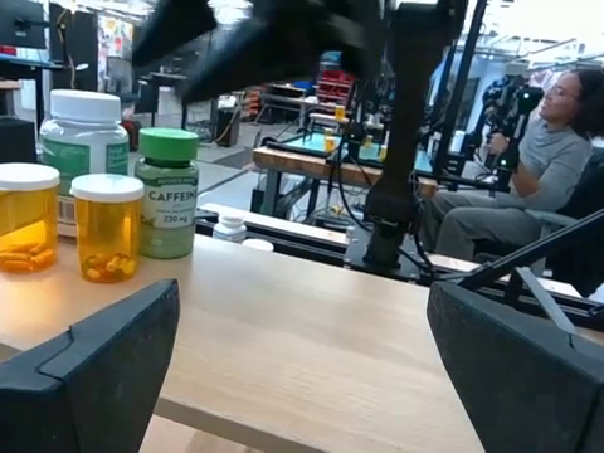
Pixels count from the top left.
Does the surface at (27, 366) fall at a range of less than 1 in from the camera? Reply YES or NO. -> NO
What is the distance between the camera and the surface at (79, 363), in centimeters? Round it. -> roughly 6 cm
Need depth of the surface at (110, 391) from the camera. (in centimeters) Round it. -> roughly 7 cm
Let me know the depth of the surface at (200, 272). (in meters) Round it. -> roughly 0.31 m
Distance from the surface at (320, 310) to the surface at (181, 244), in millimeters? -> roughly 122 mm
